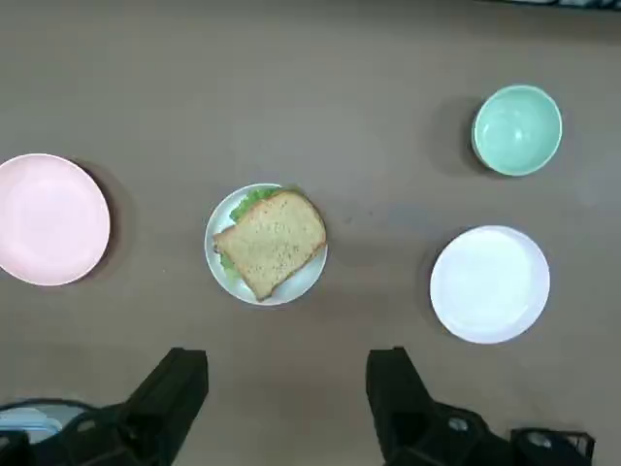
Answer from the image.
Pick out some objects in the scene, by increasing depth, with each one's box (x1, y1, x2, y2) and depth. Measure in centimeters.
sandwich: [213, 188, 326, 301]; 51.5 cm
mint green bowl: [473, 84, 562, 177]; 55.0 cm
white plate: [205, 183, 328, 306]; 57.9 cm
pink plate: [0, 153, 110, 285]; 58.0 cm
white plate: [430, 225, 550, 344]; 58.5 cm

